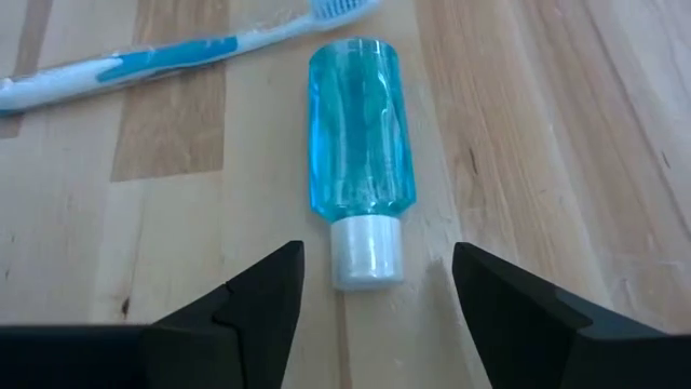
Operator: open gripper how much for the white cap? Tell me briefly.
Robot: 21 mm wide.
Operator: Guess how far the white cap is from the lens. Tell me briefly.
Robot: Roughly 103 mm.
